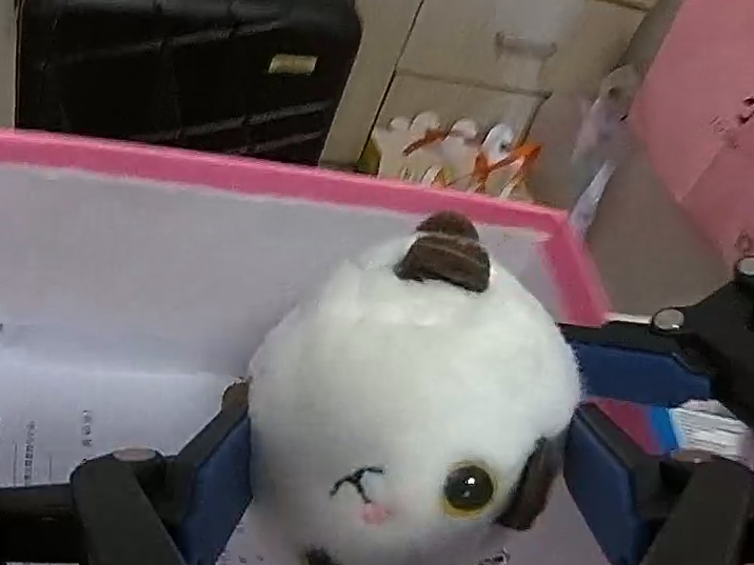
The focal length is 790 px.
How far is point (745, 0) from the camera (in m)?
0.813
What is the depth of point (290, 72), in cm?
79.0
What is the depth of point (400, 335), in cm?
13.5
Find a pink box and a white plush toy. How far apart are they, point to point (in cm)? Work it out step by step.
Pink box: at (68, 295), depth ~ 24.4 cm
White plush toy: at (413, 400), depth ~ 12.9 cm
Gap in the image plane ~ 11.4 cm
Depth gap = 24.4 - 12.9 = 11.5 cm
Straight-line distance = sqrt(gap in the image plane**2 + depth gap**2) = sqrt(11.4**2 + 11.5**2) = 16.2 cm
